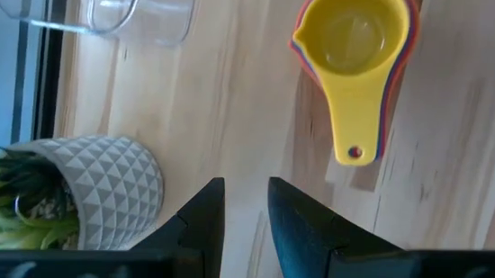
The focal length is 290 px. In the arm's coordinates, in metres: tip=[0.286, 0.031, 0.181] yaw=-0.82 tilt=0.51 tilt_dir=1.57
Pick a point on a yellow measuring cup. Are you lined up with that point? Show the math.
Yellow measuring cup: pixel (353, 40)
Spot straight below the gripper: (307, 158)
Offset right in the picture ~ 0.040 m
Offset up in the picture ~ 0.098 m
Picture right, in the arm's axes = (cos(yaw), sin(yaw)) = (cos(-0.82), sin(-0.82)) = (0.682, -0.731)
Picture up, in the arm's axes = (-sin(yaw), cos(yaw)) = (0.731, 0.682)
Move = offset right * picture right + offset up * picture up = 0.040 * (0.682, -0.731) + 0.098 * (0.731, 0.682) = (0.099, 0.038) m
Target = tip + move = (0.286, 0.031) + (0.099, 0.038) = (0.385, 0.069) m
Distance to move = sqrt(0.099**2 + 0.038**2) = 0.106 m
Lined up (within 0.02 m)? 0.106 >= 0.02, so no
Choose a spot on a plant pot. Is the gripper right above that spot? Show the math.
Plant pot: pixel (107, 165)
Spot straight below the gripper: (307, 158)
Offset right in the picture ~ -0.170 m
Offset up in the picture ~ -0.005 m
Picture right, in the arm's axes = (cos(yaw), sin(yaw)) = (cos(-0.82), sin(-0.82)) = (0.682, -0.731)
Picture up, in the arm's axes = (-sin(yaw), cos(yaw)) = (0.731, 0.682)
Move = offset right * picture right + offset up * picture up = -0.170 * (0.682, -0.731) + (-0.005) * (0.731, 0.682) = (-0.120, 0.121) m
Target = tip + move = (0.286, 0.031) + (-0.120, 0.121) = (0.166, 0.152) m
Distance to move = sqrt((-0.120)**2 + 0.121**2) = 0.170 m
Lined up (within 0.02 m)? 0.170 >= 0.02, so no
